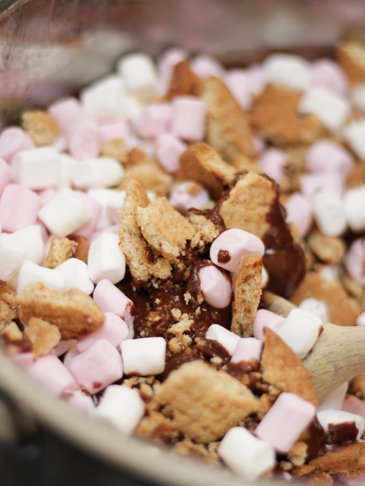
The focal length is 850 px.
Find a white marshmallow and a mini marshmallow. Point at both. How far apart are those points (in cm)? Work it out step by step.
White marshmallow: at (246, 453), depth ~ 21.6 cm
Mini marshmallow: at (285, 421), depth ~ 22.3 cm
Difference across the image ~ 1.3 cm
Depth difference = 22.3 - 21.6 = 0.7 cm
Total distance = sqrt(difference across the image**2 + depth difference**2) = sqrt(1.3**2 + 0.7**2) = 1.5 cm
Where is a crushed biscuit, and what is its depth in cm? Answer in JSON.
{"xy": [205, 401], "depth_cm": 22.2}
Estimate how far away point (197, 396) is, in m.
0.22
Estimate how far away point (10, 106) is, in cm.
29.1
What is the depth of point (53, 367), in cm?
22.7
